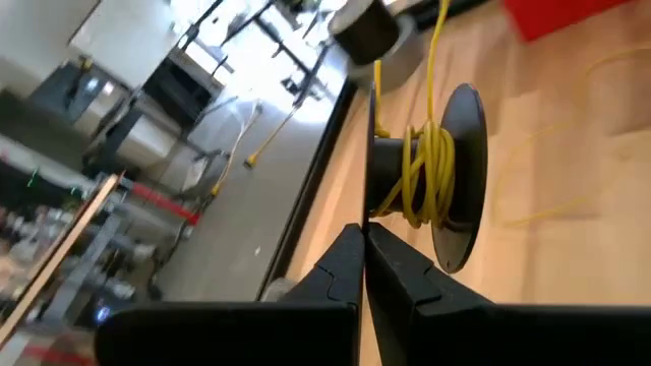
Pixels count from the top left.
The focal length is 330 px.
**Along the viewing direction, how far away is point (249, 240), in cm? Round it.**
220

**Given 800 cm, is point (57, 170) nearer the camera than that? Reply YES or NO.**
YES

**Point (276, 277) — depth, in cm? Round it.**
47

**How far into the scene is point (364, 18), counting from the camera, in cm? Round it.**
50

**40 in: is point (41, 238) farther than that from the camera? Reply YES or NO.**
YES

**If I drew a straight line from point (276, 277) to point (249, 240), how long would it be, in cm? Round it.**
180

